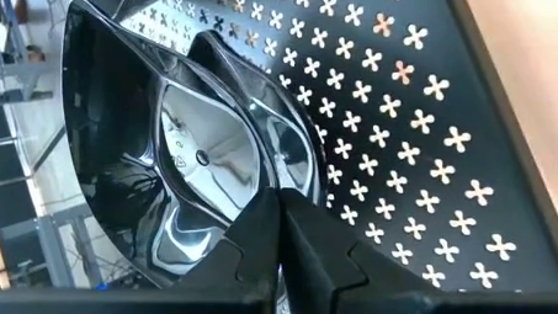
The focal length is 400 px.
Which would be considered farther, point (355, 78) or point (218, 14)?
point (218, 14)

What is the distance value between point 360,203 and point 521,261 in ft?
0.17

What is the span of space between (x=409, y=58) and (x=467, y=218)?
5.1cm

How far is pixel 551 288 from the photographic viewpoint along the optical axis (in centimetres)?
11.2

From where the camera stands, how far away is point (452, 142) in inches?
4.73

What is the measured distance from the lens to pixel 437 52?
117 millimetres

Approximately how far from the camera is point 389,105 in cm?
13.1

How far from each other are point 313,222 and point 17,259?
2.71 meters

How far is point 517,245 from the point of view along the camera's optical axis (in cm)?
11.5

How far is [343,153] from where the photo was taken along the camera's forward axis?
148 mm

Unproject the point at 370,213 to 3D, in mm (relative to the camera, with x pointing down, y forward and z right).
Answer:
(20, 146, 32)

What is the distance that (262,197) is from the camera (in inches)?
3.85

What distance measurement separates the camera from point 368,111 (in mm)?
137

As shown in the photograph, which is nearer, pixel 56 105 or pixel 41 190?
pixel 56 105

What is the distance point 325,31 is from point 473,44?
1.92 inches

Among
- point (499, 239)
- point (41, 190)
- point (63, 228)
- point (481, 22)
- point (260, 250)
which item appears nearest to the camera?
point (260, 250)

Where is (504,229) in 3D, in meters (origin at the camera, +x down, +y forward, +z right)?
(0.020, 0.116, 0.062)
